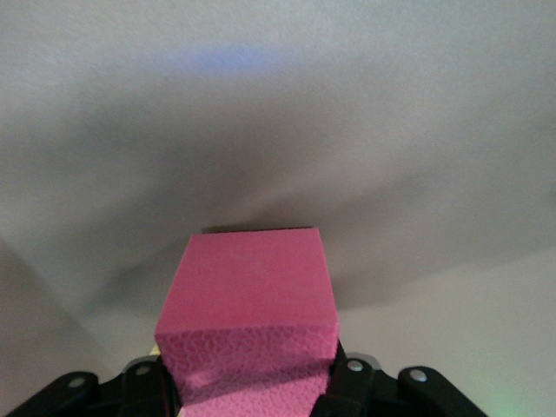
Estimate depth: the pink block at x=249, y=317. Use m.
0.109 metres
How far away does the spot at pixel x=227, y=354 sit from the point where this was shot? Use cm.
11.2 centimetres
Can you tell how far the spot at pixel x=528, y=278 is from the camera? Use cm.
17.9 centimetres
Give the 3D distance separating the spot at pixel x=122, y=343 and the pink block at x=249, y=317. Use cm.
13.2 centimetres
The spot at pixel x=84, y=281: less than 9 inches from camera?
Yep
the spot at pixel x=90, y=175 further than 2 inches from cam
Yep
